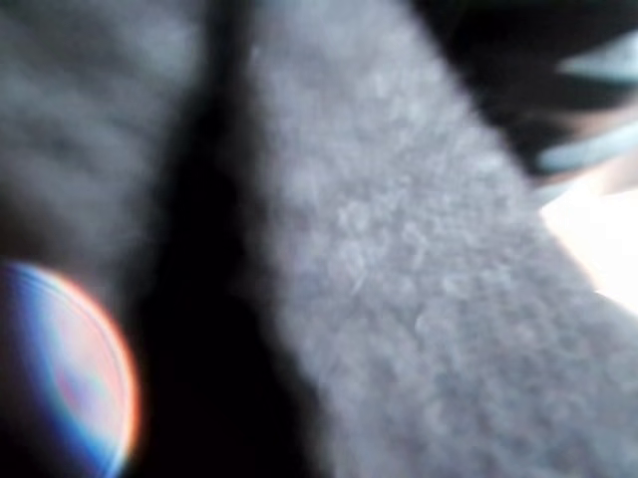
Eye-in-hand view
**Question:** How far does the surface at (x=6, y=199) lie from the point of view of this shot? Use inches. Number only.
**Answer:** 2.8

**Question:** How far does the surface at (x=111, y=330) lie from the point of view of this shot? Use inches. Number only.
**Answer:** 2.7

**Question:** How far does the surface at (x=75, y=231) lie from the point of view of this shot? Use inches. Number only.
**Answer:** 2.8

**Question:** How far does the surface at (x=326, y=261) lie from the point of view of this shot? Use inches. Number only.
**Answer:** 2.6

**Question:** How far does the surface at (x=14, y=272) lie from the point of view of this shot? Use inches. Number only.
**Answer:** 2.4

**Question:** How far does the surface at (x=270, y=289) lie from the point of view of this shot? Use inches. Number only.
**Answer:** 2.7

